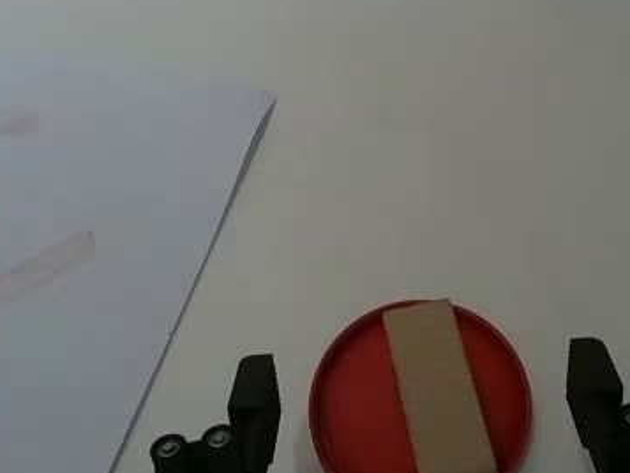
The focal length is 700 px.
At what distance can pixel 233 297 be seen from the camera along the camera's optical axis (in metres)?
0.254

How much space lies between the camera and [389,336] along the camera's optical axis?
211mm

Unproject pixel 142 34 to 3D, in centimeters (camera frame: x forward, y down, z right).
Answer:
(31.9, -9.1, -7.7)

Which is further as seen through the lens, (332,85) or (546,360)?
(332,85)

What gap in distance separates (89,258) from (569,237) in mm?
175

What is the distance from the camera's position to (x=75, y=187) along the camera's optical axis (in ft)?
0.928

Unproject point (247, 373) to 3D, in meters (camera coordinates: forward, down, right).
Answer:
(0.171, 0.032, -0.015)

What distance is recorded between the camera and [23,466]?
241mm

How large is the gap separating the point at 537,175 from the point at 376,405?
0.347ft

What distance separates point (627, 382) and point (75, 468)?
0.179 m

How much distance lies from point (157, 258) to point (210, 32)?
0.111m

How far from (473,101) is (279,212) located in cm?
9.0

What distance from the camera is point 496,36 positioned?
287 millimetres

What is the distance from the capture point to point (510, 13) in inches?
11.47

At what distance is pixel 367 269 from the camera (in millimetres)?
249

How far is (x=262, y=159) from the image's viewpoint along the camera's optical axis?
27.6 centimetres

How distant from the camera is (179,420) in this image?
9.45 inches

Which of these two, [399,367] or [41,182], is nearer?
[399,367]

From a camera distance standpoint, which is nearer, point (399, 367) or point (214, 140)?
point (399, 367)

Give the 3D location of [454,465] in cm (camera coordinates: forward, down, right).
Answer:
(18.6, 6.1, 3.7)

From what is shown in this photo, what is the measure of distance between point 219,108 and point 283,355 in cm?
10.9
